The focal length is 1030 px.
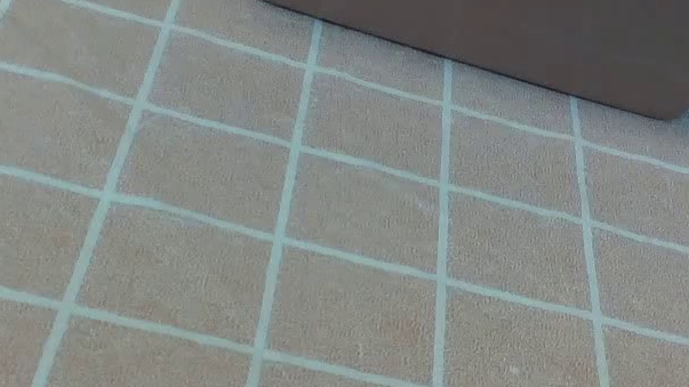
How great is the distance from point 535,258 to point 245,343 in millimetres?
100

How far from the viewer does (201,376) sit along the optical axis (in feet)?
0.817

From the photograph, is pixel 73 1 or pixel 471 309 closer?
pixel 471 309

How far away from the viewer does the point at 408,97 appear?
34.9 cm

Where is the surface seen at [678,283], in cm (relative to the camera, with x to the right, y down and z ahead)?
(10.5, 2.8, 32.3)

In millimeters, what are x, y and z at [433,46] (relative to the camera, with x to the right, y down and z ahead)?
(31, -51, 362)

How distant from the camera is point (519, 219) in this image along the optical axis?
0.322 metres

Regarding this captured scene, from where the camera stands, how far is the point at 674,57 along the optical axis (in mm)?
346

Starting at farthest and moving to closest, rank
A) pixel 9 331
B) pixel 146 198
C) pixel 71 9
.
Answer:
pixel 71 9
pixel 146 198
pixel 9 331

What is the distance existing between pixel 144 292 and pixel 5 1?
0.387 feet

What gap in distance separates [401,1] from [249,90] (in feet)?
0.199

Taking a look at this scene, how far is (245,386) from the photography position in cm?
25.0

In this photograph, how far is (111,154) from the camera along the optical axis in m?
0.292

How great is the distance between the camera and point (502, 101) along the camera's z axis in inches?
14.28

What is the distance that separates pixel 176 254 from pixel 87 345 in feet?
0.125

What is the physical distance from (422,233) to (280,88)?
6.9 cm

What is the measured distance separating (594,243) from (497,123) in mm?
56

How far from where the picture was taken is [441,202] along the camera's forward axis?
31.8 cm

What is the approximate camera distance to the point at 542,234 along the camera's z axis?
32.1cm

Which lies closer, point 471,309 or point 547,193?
point 471,309

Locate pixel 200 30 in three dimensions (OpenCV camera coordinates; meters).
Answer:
(-0.047, -0.054, 0.342)

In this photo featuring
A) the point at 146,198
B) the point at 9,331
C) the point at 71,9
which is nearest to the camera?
the point at 9,331

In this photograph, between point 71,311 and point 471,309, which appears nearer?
point 71,311
